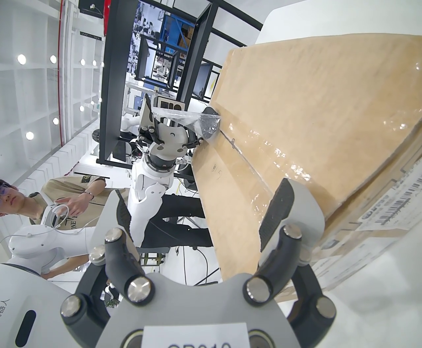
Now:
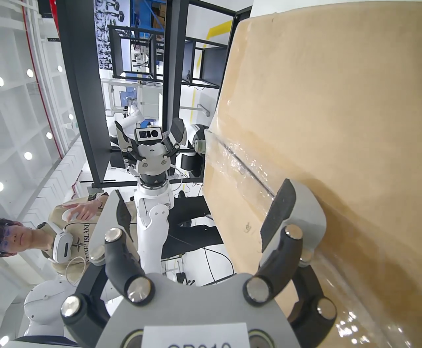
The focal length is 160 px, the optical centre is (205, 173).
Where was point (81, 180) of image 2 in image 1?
[75, 171]
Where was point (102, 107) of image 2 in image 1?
[121, 100]
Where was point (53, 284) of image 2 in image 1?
[44, 231]
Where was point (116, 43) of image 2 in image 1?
[144, 51]
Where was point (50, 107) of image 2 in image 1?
[65, 95]
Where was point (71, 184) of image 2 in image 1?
[65, 172]
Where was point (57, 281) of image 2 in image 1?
[48, 230]
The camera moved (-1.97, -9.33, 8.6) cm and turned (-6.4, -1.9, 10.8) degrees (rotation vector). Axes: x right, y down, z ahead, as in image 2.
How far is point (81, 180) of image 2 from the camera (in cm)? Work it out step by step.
In image 1: (75, 171)
Lens distortion: small
Corrected for the turn = (75, 171) rotated by (6.4, 1.9, -10.8) degrees = (84, 177)
Parallax in x = 84 − 81 = 3 px, too small to triangulate
Depth by eye ≈ 467.0 cm
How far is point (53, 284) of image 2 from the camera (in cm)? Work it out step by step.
In image 1: (44, 231)
Lens distortion: too large to triangulate
Depth by eye ≈ 40.1 cm
